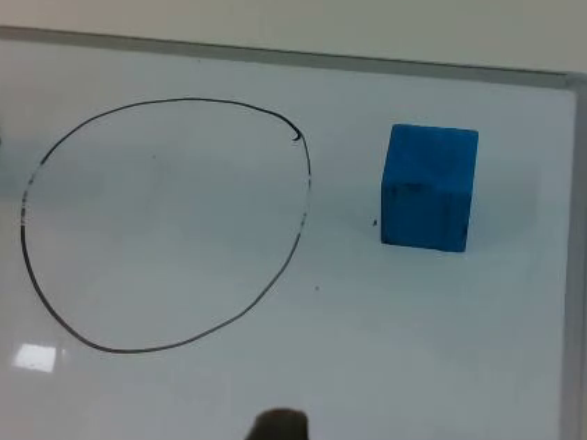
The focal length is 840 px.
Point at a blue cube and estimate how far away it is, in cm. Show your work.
Location: (429, 188)
Edges: (420, 249), (433, 127)
Apparent size = sqrt((433 - 420)^2 + (249 - 127)^2) = 123 px
True size: about 6.8 cm
Distance = focal length * true size / apparent size = 840 * 6.8 / 123 = 46.4 cm
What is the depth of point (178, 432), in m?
0.414
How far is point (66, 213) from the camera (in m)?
0.516
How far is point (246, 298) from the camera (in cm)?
46.4
